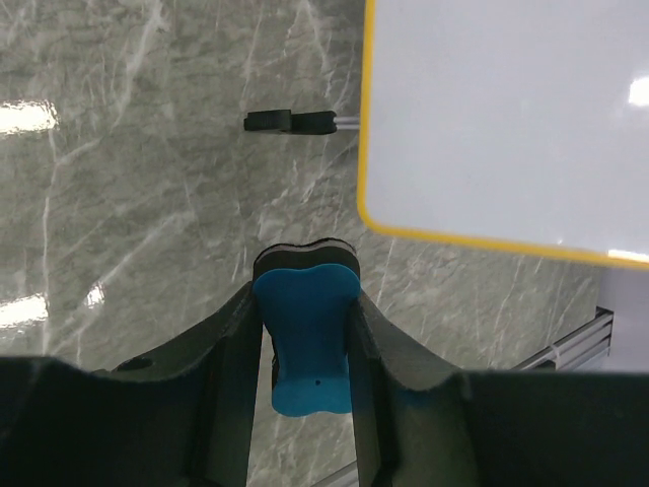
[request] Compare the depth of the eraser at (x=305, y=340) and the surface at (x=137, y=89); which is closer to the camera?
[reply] The eraser at (x=305, y=340).
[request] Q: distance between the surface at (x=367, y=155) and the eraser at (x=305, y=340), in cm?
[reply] 15.1 cm.
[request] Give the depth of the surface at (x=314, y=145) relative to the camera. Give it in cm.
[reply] 33.5 cm.
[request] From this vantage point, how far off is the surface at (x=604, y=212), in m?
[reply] 0.216 m.
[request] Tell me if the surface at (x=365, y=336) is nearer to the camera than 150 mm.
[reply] Yes.
